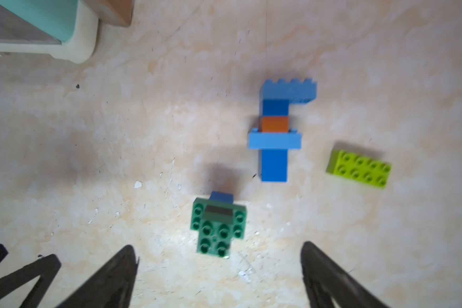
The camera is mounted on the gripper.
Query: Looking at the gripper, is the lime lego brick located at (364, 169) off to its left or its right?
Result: right
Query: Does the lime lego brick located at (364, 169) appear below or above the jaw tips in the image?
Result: above
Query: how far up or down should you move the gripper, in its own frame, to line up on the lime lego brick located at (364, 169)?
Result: 3.1 cm down
